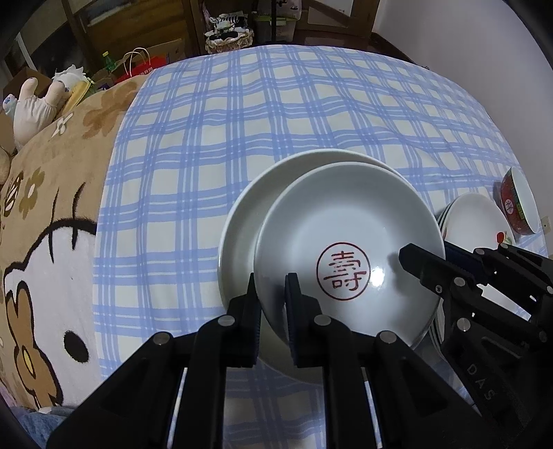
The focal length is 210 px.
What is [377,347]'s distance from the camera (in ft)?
0.20

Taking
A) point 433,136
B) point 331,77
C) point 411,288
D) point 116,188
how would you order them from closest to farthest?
point 411,288 → point 116,188 → point 433,136 → point 331,77

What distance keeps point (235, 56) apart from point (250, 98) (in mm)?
144

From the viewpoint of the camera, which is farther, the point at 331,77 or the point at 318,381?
the point at 331,77

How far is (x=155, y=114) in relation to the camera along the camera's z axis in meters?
0.23

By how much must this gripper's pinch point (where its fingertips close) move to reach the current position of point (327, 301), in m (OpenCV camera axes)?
(0.037, 0.018, 0.006)

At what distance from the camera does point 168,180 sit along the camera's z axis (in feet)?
0.64

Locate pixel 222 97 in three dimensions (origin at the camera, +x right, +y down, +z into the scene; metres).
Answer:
(-0.068, -0.170, 0.243)

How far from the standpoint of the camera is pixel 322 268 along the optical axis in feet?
0.46

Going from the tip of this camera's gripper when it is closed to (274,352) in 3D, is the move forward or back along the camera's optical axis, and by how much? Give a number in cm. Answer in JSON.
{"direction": "back", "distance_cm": 2.2}

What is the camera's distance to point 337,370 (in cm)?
5.1

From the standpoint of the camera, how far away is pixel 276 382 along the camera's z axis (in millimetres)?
140

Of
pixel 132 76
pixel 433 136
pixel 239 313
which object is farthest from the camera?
pixel 132 76

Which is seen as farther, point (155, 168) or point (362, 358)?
point (155, 168)

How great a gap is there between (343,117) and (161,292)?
0.27 metres

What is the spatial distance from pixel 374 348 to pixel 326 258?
0.08m

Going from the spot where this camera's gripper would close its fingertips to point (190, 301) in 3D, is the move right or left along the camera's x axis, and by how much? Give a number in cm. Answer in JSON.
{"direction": "left", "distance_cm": 6.9}

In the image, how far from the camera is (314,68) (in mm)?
259

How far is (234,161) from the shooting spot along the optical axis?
20.4 centimetres

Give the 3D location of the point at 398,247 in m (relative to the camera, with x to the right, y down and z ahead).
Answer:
(0.089, 0.016, 0.133)

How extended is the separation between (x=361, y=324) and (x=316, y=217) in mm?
82

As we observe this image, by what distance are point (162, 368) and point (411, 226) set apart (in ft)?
0.51

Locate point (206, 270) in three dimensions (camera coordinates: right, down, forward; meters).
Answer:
(-0.055, 0.038, 0.168)

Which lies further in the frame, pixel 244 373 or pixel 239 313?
pixel 244 373

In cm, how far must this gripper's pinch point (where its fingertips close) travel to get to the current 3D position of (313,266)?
3.0

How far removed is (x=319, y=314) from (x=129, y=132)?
0.973ft

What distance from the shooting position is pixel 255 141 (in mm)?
212
